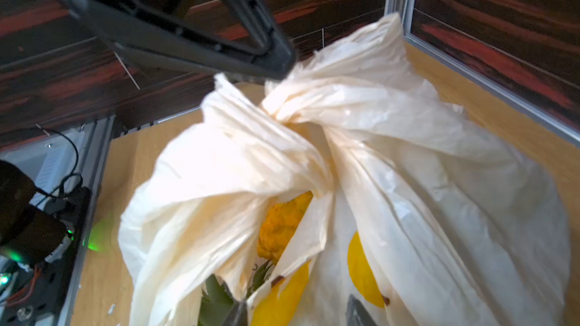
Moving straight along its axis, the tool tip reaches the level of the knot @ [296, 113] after 3.8 centimeters.
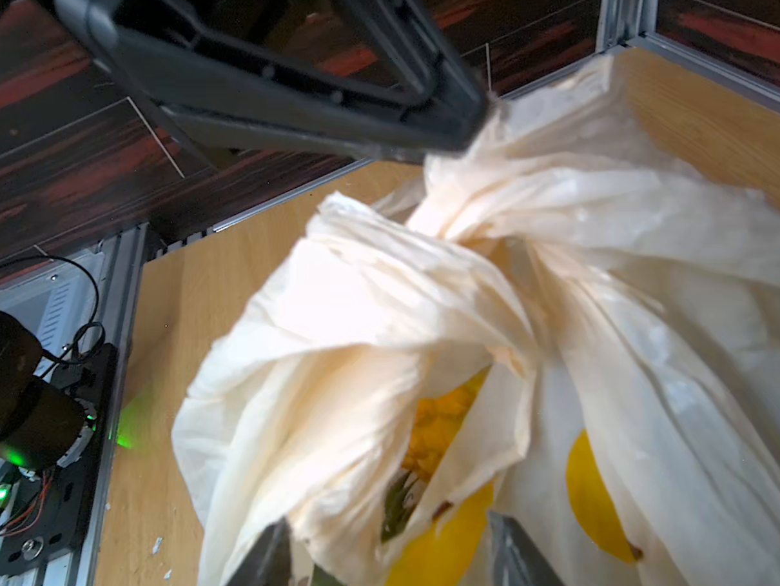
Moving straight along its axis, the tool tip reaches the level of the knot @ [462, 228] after 2.3 centimeters.
